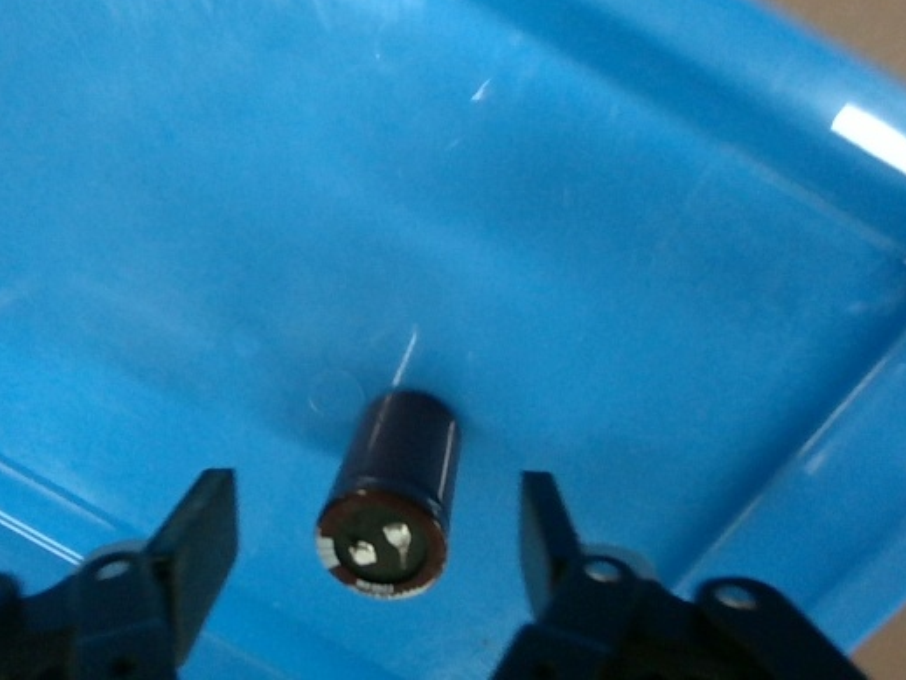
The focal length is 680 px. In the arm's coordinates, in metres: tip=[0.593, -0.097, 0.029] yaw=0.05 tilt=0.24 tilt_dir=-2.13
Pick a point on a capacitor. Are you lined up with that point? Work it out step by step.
Capacitor: pixel (383, 521)
Going straight down, the gripper lands at: (375, 524)
Gap right in the image ≈ 0.006 m
Gap up in the image ≈ 0.013 m
Image right, in the arm's axes = (cos(yaw), sin(yaw)) = (cos(0.05), sin(0.05)) = (0.999, 0.050)
Image up, in the arm's axes = (-sin(yaw), cos(yaw)) = (-0.050, 0.999)
Move = gap right · image right + gap up · image up = 0.006 · (0.999, 0.050) + 0.013 · (-0.050, 0.999) = (0.005, 0.013) m
New position = tip + move = (0.593, -0.097) + (0.005, 0.013) = (0.598, -0.084) m
Distance to move = √(0.005² + 0.013²) = 0.014 m
Lined up (within 0.02 m)? 0.014 < 0.02, so yes
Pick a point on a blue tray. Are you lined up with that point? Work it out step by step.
Blue tray: pixel (250, 137)
Going straight down, the gripper lands at: (375, 524)
Gap right in the image ≈ -0.035 m
Gap up in the image ≈ 0.091 m
Image right, in the arm's axes = (cos(yaw), sin(yaw)) = (cos(0.05), sin(0.05)) = (0.999, 0.050)
Image up, in the arm's axes = (-sin(yaw), cos(yaw)) = (-0.050, 0.999)
Move = gap right · image right + gap up · image up = -0.035 · (0.999, 0.050) + 0.091 · (-0.050, 0.999) = (-0.040, 0.089) m
New position = tip + move = (0.593, -0.097) + (-0.040, 0.089) = (0.553, -0.008) m
Distance to move = √((-0.040)² + 0.089²) = 0.098 m
Lined up (within 0.02 m)? 0.098 ≥ 0.02, so no
